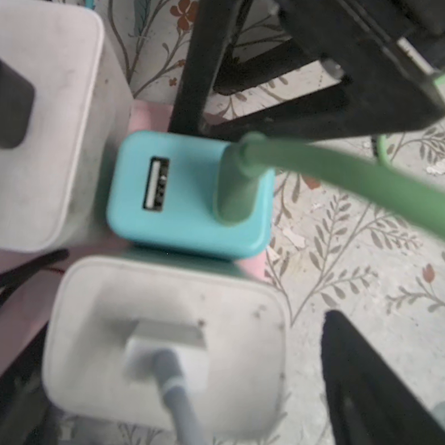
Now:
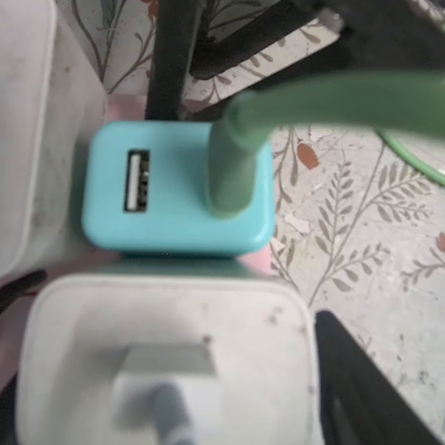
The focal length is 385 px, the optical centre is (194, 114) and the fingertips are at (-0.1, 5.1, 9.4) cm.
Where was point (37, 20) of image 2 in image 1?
[87, 39]
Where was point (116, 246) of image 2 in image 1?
[133, 237]
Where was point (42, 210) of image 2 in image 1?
[76, 199]
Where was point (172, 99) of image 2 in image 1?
[194, 113]
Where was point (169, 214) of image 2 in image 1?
[180, 216]
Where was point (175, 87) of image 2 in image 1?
[198, 104]
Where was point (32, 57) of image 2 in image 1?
[80, 70]
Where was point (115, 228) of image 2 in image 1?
[133, 222]
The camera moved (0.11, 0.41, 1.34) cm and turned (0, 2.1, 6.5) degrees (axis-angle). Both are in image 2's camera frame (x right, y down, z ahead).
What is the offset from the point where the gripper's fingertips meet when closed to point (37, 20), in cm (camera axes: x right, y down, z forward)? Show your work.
In image 1: (87, 39)
Lens distortion: small
With the camera's turn undone = (87, 39) rotated by (0, -2.1, -6.5) degrees = (64, 52)
Disparity in y = 52 - 20 = 32 px
Pixels from centre = 52 - 114 = -62 px
Depth = (focal length * move down - pixels from centre * move ahead) / disparity = (385 * 0.41 - (-62) * 1.34) / 32 = (157.85 - (-83.08)) / 32 = 240.93 / 32 = 7.5 cm
Right of the camera = (x - centre x) * depth / focal length = (37 - 194) * 7.5 / 385 = -3.1 cm
Down from the camera = (y - centre y) * depth / focal length = (20 - 114) * 7.5 / 385 = -1.8 cm
Offset = (right, down, depth) - fingertips = (-3.1, -1.8, 7.5) - (-0.1, 5.1, 9.4) = (-3.0, -6.9, -1.9) cm
Between the fingers? no
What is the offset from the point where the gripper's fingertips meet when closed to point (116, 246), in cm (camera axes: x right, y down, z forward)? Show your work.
In image 1: (133, 237)
Lens distortion: small, but non-square pixels can throw off triangulation
Estimated depth: about 8.0 cm
Right of the camera: about -1.6 cm
Down from the camera: about 2.6 cm
Offset = (right, down, depth) - fingertips = (-1.6, 2.6, 8.0) - (-0.1, 5.1, 9.4) = (-1.5, -2.5, -1.4) cm
Between the fingers? no
